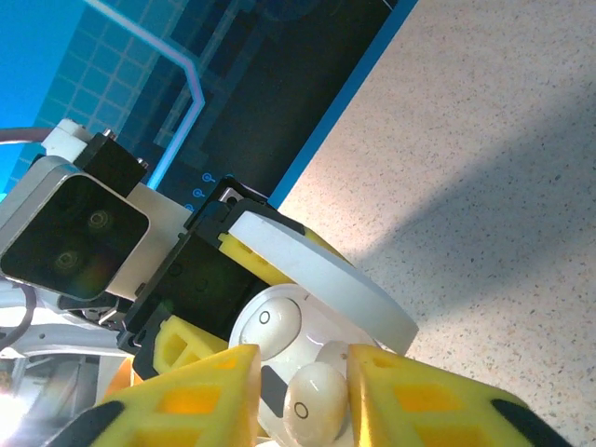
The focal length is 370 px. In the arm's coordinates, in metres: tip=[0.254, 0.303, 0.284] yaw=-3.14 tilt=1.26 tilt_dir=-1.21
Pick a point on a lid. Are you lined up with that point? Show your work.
Lid: pixel (321, 275)
Where the gripper would land if lowered vertically: (304, 362)
Offset right in the image ~ 0.014 m
Offset up in the image ~ 0.017 m
Image right, in the arm's axes = (cos(yaw), sin(yaw)) = (cos(-3.14), sin(-3.14)) = (-1.000, -0.002)
Image up, in the arm's axes = (-sin(yaw), cos(yaw)) = (0.002, -1.000)
Move = offset right * image right + offset up * image up = 0.014 * (-1.000, -0.002) + 0.017 * (0.002, -1.000) = (-0.014, -0.017) m
Target = tip + move = (0.254, 0.303) + (-0.014, -0.017) = (0.240, 0.286) m
Distance to move = sqrt((-0.014)**2 + (-0.017)**2) = 0.022 m
Lined up (within 0.02 m)? 0.022 >= 0.02, so no
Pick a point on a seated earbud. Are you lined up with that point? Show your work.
Seated earbud: pixel (275, 320)
Where the gripper would land if lowered vertically: (304, 362)
Offset right in the image ~ -0.016 m
Offset up in the image ~ 0.017 m
Image right, in the arm's axes = (cos(yaw), sin(yaw)) = (cos(-3.14), sin(-3.14)) = (-1.000, -0.002)
Image up, in the arm's axes = (-sin(yaw), cos(yaw)) = (0.002, -1.000)
Move = offset right * image right + offset up * image up = -0.016 * (-1.000, -0.002) + 0.017 * (0.002, -1.000) = (0.016, -0.017) m
Target = tip + move = (0.254, 0.303) + (0.016, -0.017) = (0.270, 0.286) m
Distance to move = sqrt(0.016**2 + (-0.017)**2) = 0.023 m
Lined up (within 0.02 m)? 0.023 >= 0.02, so no
